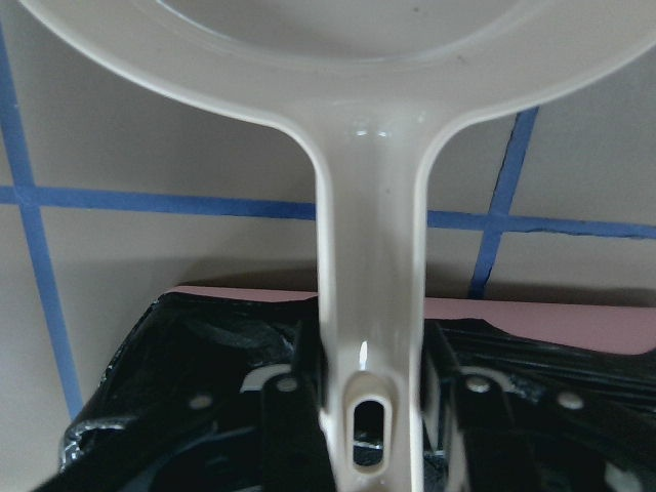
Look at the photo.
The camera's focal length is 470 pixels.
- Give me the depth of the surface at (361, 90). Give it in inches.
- 5.7 in
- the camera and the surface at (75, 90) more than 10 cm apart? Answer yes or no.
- yes
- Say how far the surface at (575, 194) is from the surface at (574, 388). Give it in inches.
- 6.3 in
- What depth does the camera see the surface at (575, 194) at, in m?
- 0.239 m
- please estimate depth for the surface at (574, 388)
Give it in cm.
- 10.5 cm
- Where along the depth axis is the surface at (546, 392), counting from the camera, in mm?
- 105 mm
